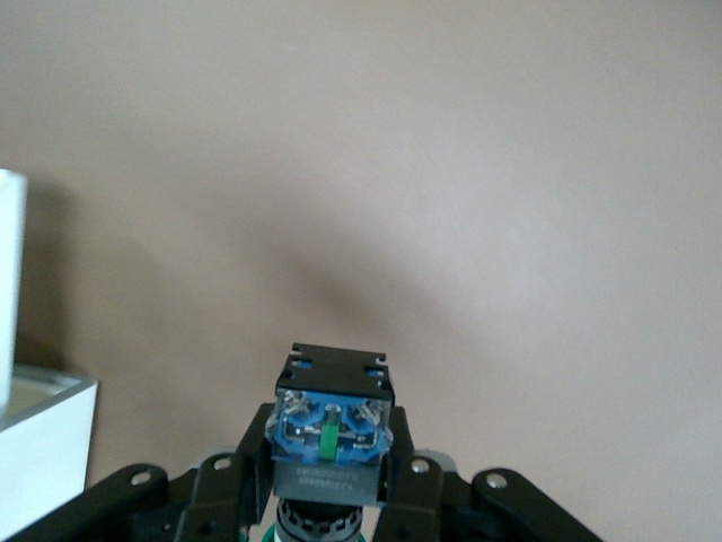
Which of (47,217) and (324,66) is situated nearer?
(324,66)

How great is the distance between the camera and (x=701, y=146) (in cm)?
32.2

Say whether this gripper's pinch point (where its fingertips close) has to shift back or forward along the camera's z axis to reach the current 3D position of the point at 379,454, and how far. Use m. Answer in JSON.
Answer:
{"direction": "back", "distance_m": 0.037}

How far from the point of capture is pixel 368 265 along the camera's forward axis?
35.5 cm

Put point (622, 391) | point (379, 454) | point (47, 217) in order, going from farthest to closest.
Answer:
1. point (47, 217)
2. point (622, 391)
3. point (379, 454)

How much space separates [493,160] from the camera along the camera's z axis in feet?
1.11

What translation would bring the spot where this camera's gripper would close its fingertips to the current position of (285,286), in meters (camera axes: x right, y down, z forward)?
(-0.054, -0.049, 0.199)

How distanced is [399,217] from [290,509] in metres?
0.25

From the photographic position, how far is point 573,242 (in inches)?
13.31

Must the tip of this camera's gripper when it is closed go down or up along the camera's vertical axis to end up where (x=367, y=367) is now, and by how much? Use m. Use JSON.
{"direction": "up", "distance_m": 0.028}

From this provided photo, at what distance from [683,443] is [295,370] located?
362 mm

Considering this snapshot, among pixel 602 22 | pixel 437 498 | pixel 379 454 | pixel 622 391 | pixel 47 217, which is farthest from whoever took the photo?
pixel 47 217

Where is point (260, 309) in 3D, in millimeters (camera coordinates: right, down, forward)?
(-87, 31, 368)

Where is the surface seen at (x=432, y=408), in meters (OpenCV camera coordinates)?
(0.057, 0.113, 0.364)

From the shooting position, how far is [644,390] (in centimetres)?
34.5

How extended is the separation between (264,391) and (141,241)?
0.17m

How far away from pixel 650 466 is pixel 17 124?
0.60 m

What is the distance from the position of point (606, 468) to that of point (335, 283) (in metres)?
0.27

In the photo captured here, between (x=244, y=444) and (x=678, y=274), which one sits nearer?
(x=244, y=444)

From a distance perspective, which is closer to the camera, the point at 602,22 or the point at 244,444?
the point at 244,444

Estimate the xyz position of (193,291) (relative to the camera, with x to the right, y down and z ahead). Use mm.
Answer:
(-145, 16, 371)

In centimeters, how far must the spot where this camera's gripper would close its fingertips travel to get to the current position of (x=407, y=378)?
20.6

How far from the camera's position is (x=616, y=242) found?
1.100 ft

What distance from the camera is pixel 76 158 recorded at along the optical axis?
366 millimetres

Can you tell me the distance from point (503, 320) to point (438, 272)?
0.07 meters

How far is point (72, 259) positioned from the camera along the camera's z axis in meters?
0.38

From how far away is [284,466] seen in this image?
0.13m
